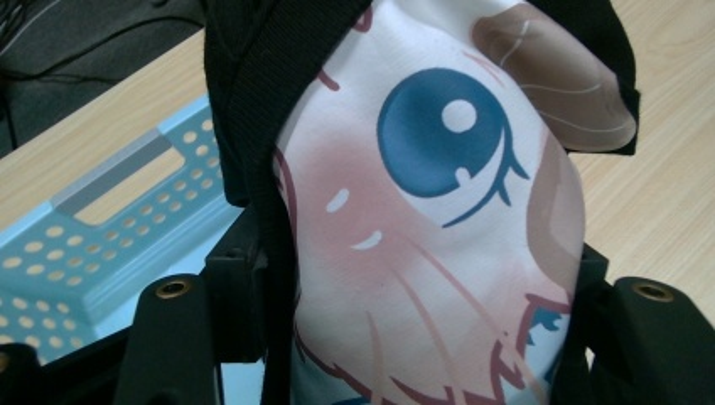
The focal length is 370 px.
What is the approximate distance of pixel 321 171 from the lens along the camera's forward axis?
6.0cm

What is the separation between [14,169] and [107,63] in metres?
1.276

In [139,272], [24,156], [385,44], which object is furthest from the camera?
[24,156]

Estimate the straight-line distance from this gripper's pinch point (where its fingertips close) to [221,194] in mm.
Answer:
234

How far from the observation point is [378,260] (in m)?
0.061

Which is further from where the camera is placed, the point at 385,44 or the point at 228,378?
the point at 228,378

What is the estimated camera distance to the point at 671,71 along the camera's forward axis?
31.0cm

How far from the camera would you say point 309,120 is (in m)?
0.059

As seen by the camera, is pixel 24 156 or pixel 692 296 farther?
pixel 24 156

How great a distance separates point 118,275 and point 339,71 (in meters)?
0.314

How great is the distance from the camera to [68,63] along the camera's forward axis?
138.6 centimetres

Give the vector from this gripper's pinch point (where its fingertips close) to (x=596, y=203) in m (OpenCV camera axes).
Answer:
(0.167, -0.007, 0.156)

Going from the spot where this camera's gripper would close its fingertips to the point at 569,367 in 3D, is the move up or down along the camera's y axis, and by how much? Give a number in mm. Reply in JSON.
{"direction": "down", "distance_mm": 24}

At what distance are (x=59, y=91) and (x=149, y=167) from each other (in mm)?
1390

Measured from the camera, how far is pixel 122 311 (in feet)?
0.927

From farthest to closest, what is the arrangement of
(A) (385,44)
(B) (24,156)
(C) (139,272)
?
1. (B) (24,156)
2. (C) (139,272)
3. (A) (385,44)

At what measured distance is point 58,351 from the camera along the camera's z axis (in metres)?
0.240

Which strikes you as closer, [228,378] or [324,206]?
[324,206]

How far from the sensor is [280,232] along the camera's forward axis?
72 mm

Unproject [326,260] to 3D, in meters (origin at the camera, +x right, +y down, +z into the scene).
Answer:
(-0.005, 0.010, 0.062)

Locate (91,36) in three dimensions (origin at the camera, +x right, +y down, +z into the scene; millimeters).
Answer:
(-1052, -659, 1437)

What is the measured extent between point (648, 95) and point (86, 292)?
48.5cm

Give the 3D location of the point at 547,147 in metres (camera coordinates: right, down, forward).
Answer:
(0.031, -0.009, 0.060)

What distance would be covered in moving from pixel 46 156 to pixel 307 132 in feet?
1.389

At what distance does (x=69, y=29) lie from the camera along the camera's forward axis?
1470 millimetres

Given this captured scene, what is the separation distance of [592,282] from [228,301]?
7.2 cm

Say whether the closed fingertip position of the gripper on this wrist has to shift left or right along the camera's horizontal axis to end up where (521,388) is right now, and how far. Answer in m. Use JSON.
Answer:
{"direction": "right", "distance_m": 0.018}
